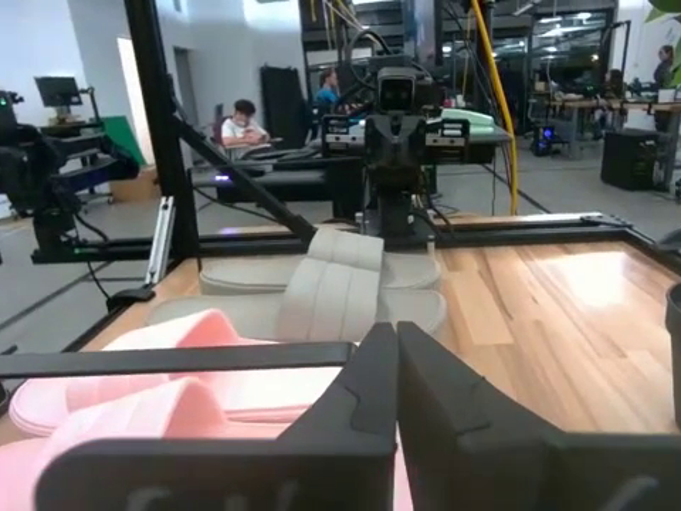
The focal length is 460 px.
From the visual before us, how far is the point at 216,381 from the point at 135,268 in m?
0.55

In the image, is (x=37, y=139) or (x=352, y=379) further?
(x=37, y=139)

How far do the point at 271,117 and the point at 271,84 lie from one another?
0.36 meters

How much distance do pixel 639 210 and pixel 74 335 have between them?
4379mm

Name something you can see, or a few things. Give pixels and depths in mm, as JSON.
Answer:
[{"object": "grey slides", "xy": [344, 278], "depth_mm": 394}]

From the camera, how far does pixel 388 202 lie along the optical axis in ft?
2.46

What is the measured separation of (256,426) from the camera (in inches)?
10.25

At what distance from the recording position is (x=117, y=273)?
77.9cm

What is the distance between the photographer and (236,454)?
35 mm

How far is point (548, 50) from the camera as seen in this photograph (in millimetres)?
5104

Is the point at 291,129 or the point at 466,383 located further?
the point at 291,129

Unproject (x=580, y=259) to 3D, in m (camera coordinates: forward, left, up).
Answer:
(0.672, -0.359, -0.005)

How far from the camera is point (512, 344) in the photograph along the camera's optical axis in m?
0.46

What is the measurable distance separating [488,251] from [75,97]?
19.221 ft

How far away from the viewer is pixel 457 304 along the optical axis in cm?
55.6

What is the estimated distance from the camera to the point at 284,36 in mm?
5256

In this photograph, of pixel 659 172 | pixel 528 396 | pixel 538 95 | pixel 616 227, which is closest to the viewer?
pixel 528 396

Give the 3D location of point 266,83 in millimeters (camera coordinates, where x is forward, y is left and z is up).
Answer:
(5274, 847, 1967)
